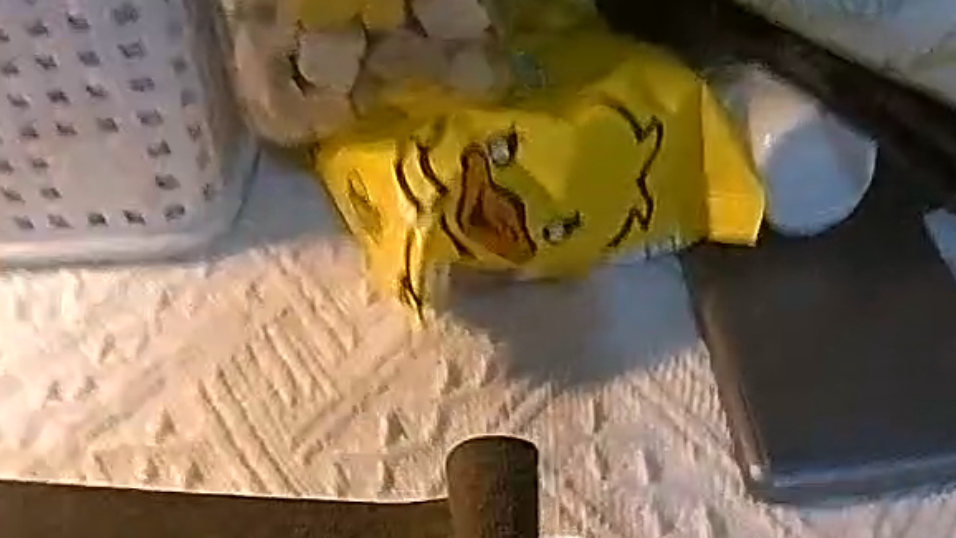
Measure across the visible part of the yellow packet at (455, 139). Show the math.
Real size ≈ 9.3 cm
Edges: (316, 169), (707, 87)
Size in pixels = √((707 − 316)² + (169 − 87)²) = 400 px
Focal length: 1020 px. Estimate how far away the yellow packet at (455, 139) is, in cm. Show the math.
Depth = focal length × real size / size in pixels = 1020 × 9.3 / 400 = 23.7 cm
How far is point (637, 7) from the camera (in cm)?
23.9
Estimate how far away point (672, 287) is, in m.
0.237
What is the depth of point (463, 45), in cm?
22.0
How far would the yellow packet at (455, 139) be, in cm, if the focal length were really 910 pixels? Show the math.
Depth = focal length × real size / size in pixels = 910 × 9.3 / 400 = 21.2 cm
